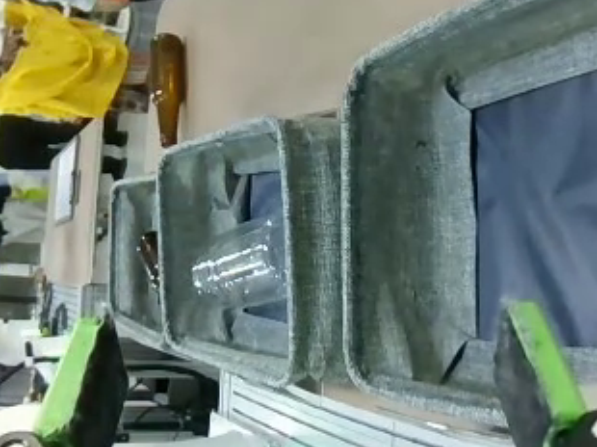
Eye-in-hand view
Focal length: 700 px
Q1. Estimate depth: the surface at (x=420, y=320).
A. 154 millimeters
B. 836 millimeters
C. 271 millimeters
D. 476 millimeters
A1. D.

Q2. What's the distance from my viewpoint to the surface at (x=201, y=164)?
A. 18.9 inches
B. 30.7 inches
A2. B.

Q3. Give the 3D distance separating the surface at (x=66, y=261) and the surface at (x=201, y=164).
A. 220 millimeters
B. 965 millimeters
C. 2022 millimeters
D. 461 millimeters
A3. C.

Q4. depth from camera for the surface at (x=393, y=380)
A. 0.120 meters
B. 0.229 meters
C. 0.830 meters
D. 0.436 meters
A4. D.

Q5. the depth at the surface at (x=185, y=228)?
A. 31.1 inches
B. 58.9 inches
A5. A.

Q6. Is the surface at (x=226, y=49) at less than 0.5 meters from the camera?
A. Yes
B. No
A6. B.

